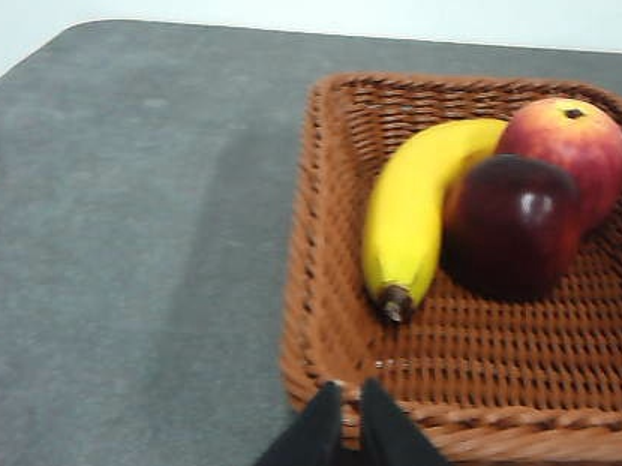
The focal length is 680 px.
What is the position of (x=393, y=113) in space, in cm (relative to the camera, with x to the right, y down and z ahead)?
(5.3, -7.7, 43.4)

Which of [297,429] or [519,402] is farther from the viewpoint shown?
[519,402]

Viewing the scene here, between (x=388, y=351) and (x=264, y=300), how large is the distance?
7.4 cm

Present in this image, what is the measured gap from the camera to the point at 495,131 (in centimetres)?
39.7

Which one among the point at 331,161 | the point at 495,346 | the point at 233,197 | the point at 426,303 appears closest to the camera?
the point at 495,346

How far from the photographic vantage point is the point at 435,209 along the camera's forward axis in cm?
32.8

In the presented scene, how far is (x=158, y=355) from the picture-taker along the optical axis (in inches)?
12.08

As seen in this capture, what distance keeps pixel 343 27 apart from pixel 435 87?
0.325 metres

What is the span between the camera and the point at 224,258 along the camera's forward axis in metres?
0.370

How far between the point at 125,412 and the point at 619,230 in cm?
26.2

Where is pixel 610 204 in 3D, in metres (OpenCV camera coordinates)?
(0.156, -0.015, 0.347)

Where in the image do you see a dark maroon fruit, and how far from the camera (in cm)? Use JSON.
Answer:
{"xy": [513, 227], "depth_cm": 30.2}

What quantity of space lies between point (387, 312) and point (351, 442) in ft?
0.313

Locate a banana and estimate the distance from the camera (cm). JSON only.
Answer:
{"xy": [408, 215], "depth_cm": 31.7}

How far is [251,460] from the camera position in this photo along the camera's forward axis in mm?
259

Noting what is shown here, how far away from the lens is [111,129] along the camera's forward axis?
0.506 metres

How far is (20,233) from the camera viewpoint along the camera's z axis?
38.8 cm

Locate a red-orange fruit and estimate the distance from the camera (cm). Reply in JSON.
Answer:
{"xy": [565, 140], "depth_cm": 33.4}

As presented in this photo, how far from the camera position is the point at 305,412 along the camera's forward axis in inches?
4.24

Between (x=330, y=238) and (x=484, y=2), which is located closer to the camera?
(x=330, y=238)
